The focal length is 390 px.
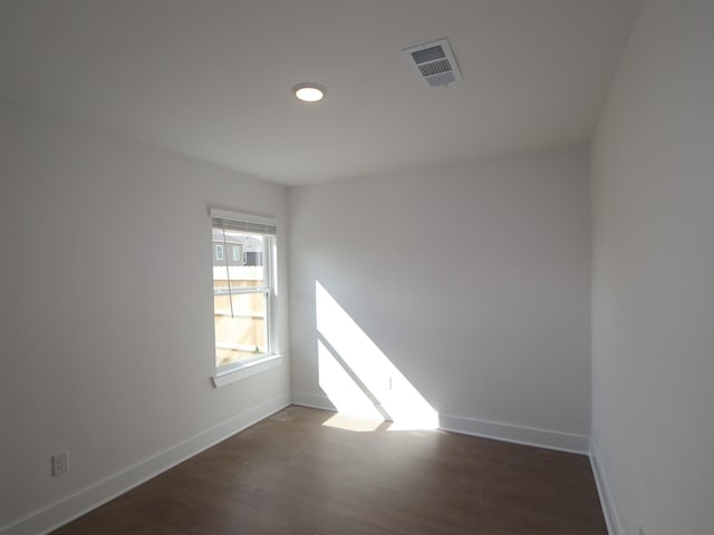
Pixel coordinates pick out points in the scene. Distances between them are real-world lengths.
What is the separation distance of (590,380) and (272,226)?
317cm

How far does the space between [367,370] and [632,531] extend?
2.47 metres

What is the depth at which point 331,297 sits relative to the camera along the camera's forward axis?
4.10 m

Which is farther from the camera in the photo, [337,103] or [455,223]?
[455,223]

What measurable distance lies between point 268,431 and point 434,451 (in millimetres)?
1507

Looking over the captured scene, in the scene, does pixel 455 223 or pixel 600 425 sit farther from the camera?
pixel 455 223

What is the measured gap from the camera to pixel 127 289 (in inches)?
105

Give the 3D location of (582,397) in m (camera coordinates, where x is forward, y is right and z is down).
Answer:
(3.06, 1.78, 1.02)

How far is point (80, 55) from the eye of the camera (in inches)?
65.1

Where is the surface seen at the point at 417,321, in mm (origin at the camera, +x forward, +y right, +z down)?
(3654, 572, 509)

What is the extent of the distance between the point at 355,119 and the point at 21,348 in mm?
2303

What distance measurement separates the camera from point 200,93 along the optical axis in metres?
2.02

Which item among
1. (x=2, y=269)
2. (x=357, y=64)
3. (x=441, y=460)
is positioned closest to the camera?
(x=357, y=64)

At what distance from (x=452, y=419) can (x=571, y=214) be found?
203cm

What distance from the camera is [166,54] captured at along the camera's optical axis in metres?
1.65

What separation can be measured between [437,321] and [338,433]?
1359 millimetres

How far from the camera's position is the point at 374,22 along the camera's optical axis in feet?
4.81

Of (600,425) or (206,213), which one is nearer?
(600,425)

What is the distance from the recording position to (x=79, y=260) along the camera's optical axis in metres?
2.41

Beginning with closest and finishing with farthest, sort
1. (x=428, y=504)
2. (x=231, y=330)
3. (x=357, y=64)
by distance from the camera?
1. (x=357, y=64)
2. (x=428, y=504)
3. (x=231, y=330)

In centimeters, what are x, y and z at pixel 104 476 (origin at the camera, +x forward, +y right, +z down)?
(252, -164, 136)

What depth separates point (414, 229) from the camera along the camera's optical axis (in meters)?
3.66

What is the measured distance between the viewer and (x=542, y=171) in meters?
3.14
